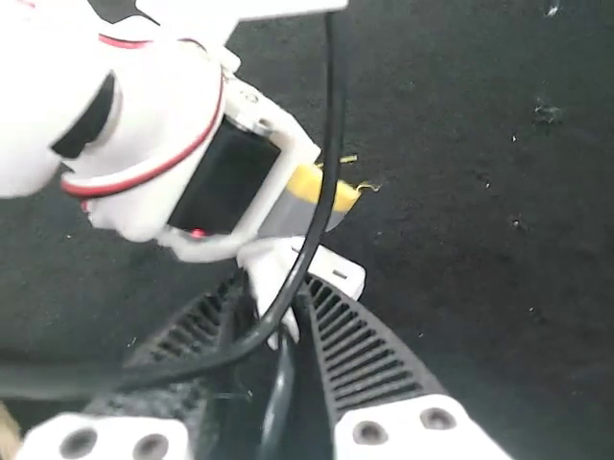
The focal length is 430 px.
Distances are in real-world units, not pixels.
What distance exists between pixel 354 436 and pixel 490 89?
0.868 ft

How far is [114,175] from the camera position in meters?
0.105

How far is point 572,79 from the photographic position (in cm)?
28.8

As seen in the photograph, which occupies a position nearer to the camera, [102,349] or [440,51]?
[102,349]

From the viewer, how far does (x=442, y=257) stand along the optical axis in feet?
0.703

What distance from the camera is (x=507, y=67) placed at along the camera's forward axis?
0.293 meters

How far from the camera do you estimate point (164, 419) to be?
77mm

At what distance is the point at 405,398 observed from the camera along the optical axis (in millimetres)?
82

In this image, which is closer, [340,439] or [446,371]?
[340,439]

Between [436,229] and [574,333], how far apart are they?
0.245ft

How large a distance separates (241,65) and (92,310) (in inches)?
7.10

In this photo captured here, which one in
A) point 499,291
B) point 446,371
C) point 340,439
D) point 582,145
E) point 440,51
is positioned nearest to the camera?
point 340,439

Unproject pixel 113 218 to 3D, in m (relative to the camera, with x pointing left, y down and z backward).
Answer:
(0.049, -0.001, -0.113)

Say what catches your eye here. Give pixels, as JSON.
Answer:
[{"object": "black cable", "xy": [329, 144]}]

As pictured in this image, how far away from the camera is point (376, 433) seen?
3.05 inches

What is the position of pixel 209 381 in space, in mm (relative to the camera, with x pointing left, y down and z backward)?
(19, 32, -89)

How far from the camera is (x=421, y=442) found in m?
0.072

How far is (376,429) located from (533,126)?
9.57 inches
